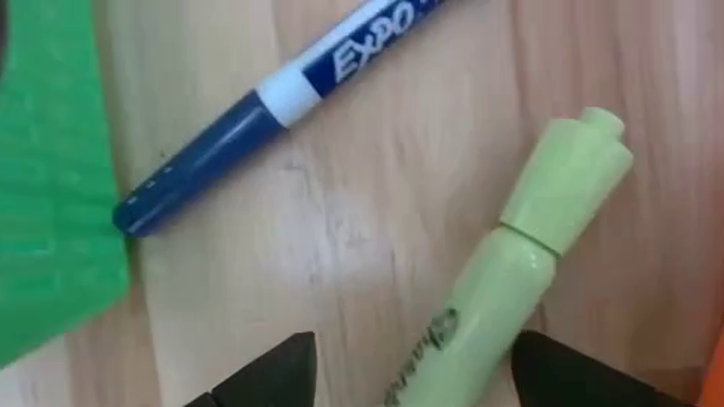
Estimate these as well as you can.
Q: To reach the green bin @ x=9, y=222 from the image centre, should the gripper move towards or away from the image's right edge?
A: away from
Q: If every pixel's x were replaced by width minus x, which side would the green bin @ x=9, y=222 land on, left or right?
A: right
